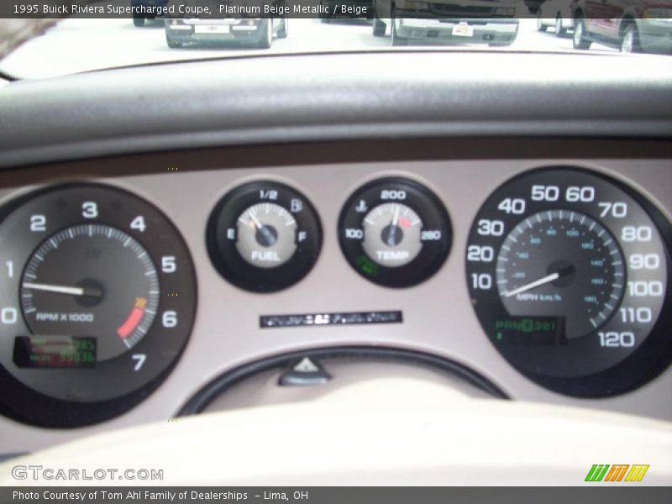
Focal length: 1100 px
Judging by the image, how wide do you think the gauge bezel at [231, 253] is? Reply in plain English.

The gauge bezel at [231, 253] is roughly 67 millimeters across.

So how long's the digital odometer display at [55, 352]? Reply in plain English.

In the real world, the longest dimension of the digital odometer display at [55, 352] is about 47 millimeters.

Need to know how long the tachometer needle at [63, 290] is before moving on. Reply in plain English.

Measured end to end, the tachometer needle at [63, 290] is approximately 46 millimeters.

